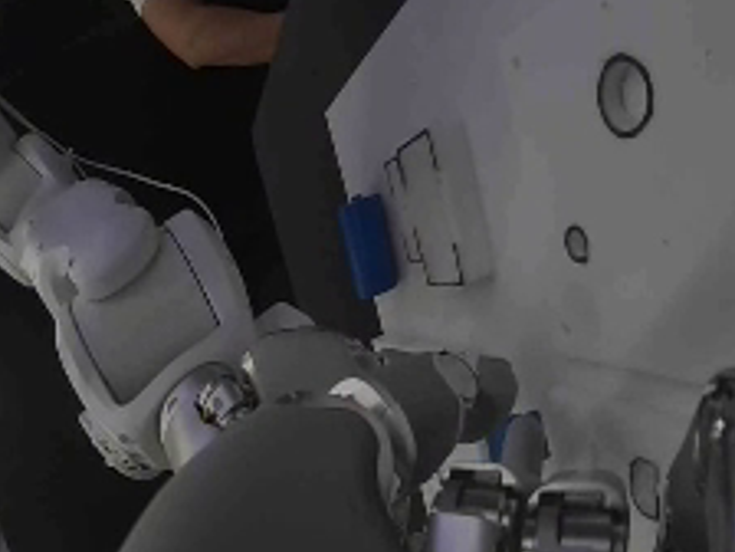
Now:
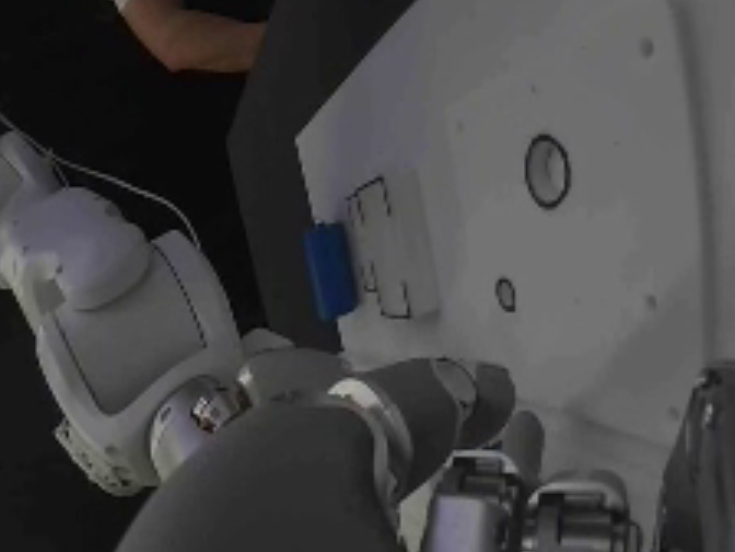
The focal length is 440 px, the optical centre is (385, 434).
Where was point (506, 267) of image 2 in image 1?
[577, 213]
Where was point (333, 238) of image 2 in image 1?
[370, 211]
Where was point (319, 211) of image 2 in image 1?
[353, 185]
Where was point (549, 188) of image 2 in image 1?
[627, 116]
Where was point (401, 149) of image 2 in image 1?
[446, 101]
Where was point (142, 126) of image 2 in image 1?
[165, 125]
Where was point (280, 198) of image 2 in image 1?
[311, 179]
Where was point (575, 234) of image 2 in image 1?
[660, 165]
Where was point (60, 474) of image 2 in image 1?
[94, 478]
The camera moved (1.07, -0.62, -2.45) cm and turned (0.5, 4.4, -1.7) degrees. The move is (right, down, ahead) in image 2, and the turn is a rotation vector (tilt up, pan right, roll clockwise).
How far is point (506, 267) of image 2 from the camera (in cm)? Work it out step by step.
Same point in image 1: (577, 213)
Lens distortion: too large to triangulate
Depth by eye: about 18.1 cm
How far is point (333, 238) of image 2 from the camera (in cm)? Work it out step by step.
Same point in image 1: (370, 211)
Lens distortion: too large to triangulate
Depth by eye: about 31.5 cm
